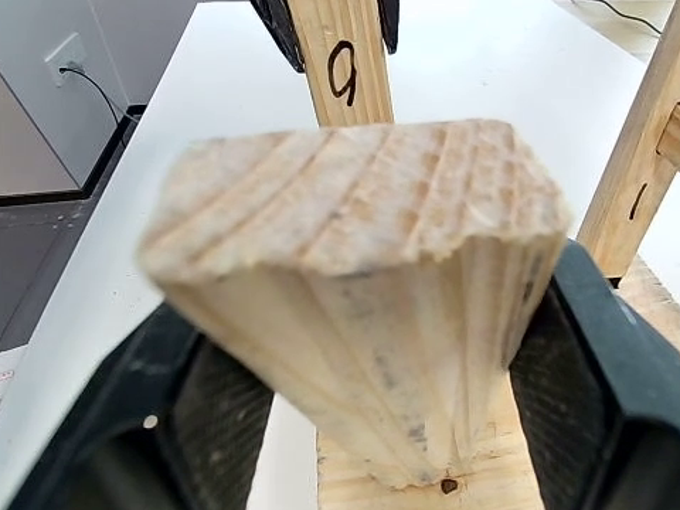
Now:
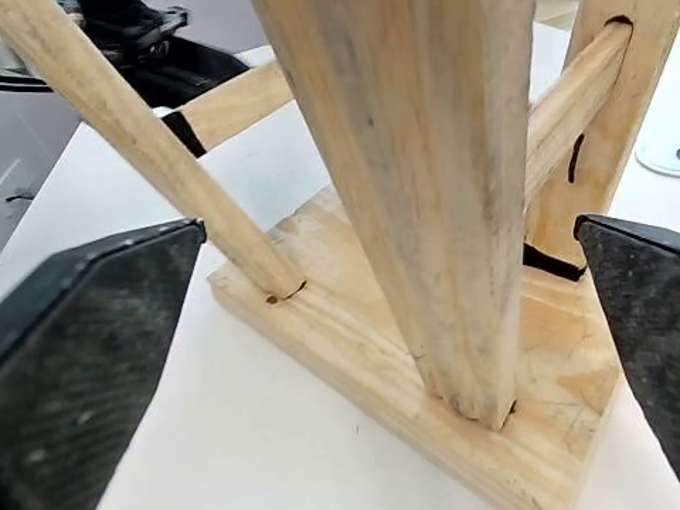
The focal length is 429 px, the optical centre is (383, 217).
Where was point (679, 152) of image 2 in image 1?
out of view
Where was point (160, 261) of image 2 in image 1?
on the gripper
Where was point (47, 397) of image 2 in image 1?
on the gripper
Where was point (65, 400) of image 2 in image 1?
on the gripper
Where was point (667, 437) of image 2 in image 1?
on the gripper
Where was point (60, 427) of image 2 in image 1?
on the gripper
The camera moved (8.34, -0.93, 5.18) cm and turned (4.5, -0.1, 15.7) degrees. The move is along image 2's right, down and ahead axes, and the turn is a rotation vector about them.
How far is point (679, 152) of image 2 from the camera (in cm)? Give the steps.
In image 1: out of view, so can't triangulate
Depth by eye ≈ 32.3 cm
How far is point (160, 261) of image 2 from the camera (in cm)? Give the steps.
In image 1: it moves with the camera, so can't triangulate
Depth by eye ≈ 8.1 cm
